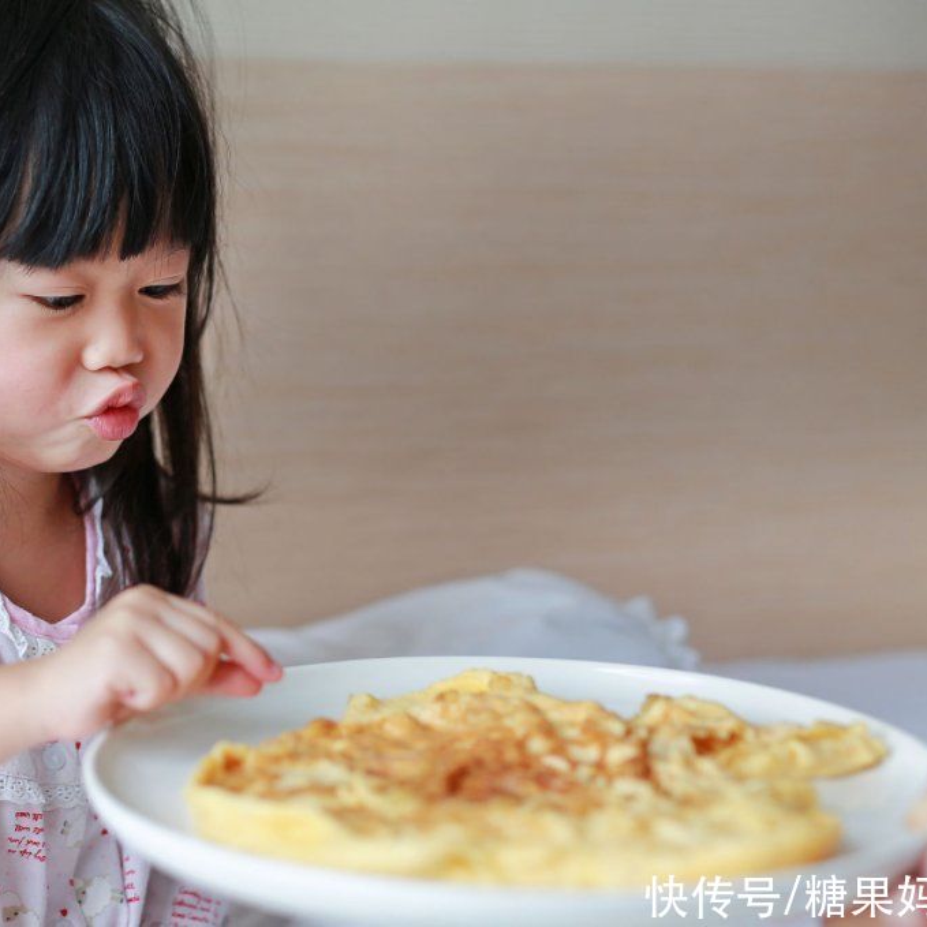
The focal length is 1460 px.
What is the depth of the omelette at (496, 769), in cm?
65.4
